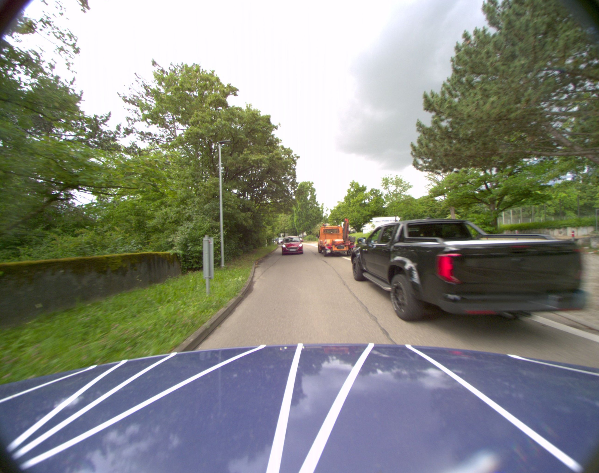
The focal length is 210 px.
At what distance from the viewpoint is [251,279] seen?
8.18 metres

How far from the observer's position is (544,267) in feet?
6.47

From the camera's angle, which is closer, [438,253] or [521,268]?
[521,268]

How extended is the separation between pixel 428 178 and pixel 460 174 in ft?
67.2

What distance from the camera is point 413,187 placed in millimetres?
38911

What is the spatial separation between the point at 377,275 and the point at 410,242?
1682 mm

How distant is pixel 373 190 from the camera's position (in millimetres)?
39529

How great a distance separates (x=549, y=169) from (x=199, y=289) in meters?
34.5

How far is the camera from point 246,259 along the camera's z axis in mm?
14025

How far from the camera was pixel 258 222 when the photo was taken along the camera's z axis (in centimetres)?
1640

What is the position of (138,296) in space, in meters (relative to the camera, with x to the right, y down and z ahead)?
(-4.26, 1.50, 5.53)

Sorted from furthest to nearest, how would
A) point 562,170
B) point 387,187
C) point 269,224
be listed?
point 387,187 > point 269,224 > point 562,170

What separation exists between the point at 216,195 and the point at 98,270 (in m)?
6.57

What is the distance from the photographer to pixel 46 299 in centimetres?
377

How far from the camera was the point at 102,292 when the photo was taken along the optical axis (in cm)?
479

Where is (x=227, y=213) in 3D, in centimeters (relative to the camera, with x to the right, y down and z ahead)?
(-358, -122, 1027)

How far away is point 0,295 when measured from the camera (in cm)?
322

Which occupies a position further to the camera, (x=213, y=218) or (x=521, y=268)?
(x=213, y=218)

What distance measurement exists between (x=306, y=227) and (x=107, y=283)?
46601 mm

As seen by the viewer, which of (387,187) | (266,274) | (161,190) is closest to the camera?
(161,190)

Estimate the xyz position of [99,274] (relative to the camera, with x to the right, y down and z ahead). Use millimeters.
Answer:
(-4549, 811, 4742)

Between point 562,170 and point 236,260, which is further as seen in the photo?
point 562,170

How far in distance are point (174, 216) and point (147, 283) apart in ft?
25.4
